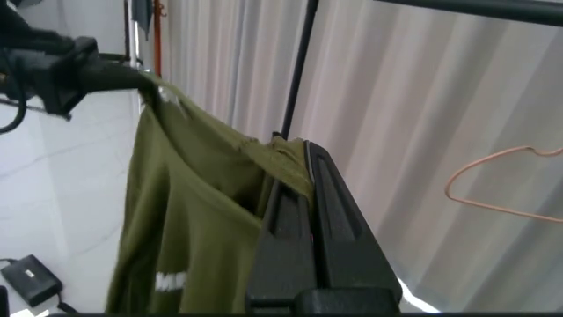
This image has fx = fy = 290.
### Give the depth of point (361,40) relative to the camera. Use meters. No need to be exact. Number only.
1.3

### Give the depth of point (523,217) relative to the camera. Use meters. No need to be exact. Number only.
0.9

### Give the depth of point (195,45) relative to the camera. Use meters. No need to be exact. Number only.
2.5

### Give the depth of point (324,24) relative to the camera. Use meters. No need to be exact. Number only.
1.5

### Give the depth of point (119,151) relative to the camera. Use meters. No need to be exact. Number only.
2.0

